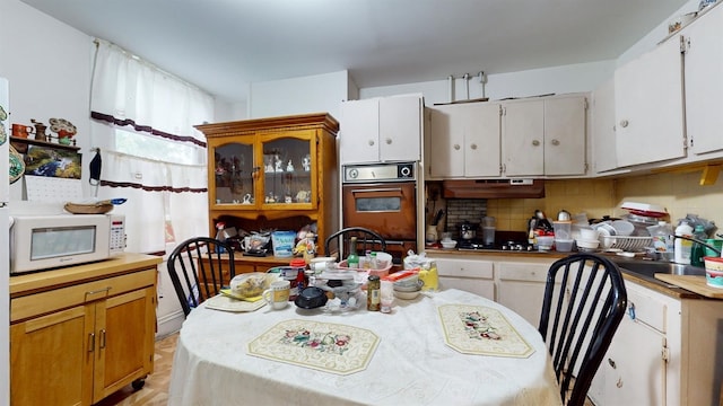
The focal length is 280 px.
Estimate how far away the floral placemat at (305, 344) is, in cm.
82.9
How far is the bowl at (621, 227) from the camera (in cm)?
202.5
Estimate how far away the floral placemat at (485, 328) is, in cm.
90.5
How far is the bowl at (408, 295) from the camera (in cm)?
119.2
